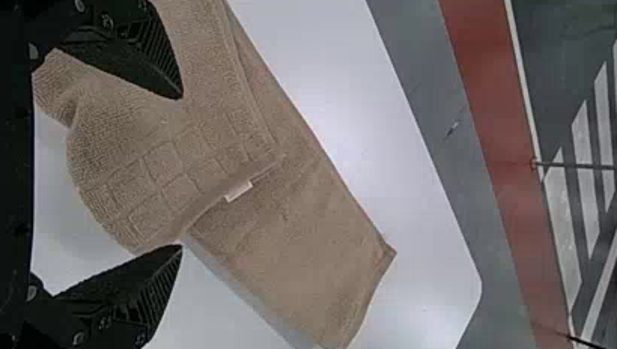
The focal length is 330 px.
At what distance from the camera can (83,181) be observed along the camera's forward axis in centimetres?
21.7

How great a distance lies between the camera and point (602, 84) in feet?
13.336

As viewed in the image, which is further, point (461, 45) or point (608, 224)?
point (608, 224)

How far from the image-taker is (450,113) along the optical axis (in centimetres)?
202.5

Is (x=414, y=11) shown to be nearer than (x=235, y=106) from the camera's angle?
No

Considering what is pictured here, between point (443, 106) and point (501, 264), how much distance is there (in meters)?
1.573

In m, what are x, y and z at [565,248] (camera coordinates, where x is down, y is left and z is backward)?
(0.834, -2.873, -3.632)

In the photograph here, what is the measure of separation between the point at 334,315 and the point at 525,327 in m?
3.667

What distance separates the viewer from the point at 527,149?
2796mm

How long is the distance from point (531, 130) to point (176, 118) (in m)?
3.293

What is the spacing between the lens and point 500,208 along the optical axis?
101.23 inches

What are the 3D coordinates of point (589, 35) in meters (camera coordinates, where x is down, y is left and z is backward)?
(-1.545, -3.110, -3.579)

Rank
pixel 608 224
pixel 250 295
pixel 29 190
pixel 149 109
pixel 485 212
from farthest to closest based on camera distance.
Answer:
pixel 608 224
pixel 485 212
pixel 250 295
pixel 149 109
pixel 29 190

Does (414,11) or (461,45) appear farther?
(461,45)

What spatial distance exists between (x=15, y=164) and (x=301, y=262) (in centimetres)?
30.6

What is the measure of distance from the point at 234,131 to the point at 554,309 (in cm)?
458.6

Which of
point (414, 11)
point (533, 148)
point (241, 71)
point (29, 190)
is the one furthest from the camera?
point (533, 148)

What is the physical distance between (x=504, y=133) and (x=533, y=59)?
2.595ft

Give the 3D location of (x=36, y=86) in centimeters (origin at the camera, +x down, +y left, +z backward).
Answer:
(-5.9, 18.1, -21.4)

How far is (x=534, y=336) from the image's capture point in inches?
130.18

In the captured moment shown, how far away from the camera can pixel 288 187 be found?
0.350 metres

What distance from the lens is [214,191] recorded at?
29.3 cm

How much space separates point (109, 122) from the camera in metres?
0.231
